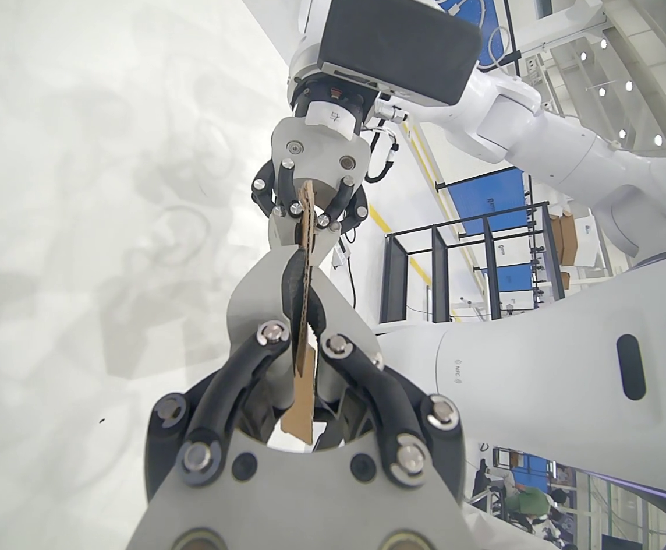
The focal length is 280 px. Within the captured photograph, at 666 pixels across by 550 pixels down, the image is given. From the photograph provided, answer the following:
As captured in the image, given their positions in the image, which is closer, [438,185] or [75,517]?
[75,517]

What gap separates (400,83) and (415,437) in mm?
129

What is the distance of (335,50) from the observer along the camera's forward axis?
0.109 meters

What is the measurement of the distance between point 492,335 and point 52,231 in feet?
1.943

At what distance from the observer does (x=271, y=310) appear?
100 millimetres

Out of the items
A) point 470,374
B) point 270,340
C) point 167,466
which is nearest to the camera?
point 167,466

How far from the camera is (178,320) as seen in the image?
0.922 ft

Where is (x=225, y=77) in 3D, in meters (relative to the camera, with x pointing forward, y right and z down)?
(0.371, -0.152, -0.282)

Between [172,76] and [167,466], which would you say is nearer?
[167,466]

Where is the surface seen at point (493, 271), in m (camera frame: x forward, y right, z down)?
(1.914, 1.059, -0.026)

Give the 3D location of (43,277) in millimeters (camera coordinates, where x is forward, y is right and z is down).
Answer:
(187, -225, 2)

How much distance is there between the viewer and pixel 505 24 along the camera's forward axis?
238.4 cm

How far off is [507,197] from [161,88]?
431.7 cm

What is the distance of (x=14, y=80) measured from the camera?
0.174m

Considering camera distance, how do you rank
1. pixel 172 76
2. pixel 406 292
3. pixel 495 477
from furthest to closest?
pixel 495 477 > pixel 406 292 > pixel 172 76

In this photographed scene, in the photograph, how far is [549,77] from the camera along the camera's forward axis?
14.538 ft

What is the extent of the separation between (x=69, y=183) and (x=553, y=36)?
6.206 metres

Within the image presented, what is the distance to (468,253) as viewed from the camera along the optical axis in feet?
13.823

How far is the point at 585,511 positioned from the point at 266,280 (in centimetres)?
582.7

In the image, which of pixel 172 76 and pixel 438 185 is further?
pixel 438 185

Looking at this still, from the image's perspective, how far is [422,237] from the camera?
2870 mm

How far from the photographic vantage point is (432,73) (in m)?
0.114

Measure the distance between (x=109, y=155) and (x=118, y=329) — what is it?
16.4 centimetres
